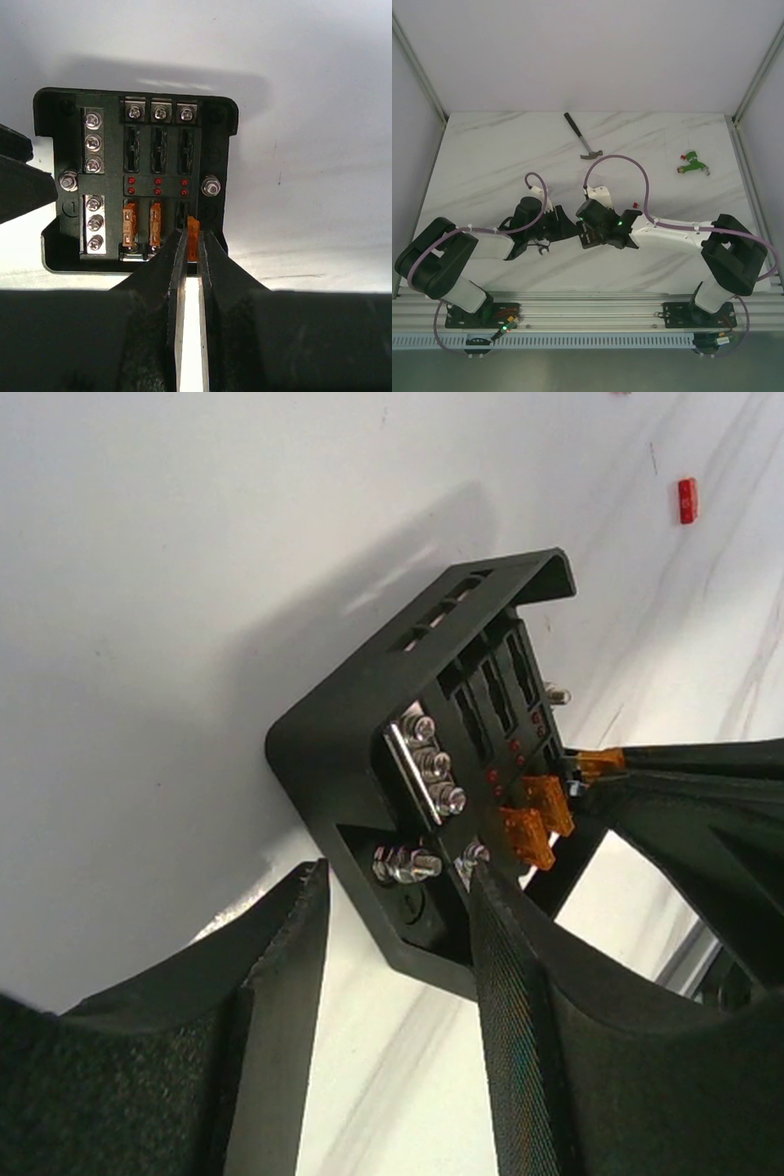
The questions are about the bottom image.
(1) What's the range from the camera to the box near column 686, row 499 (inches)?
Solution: 12.0
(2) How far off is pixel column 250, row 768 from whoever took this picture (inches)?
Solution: 5.9
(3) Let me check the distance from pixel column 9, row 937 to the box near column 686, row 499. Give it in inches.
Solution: 12.3
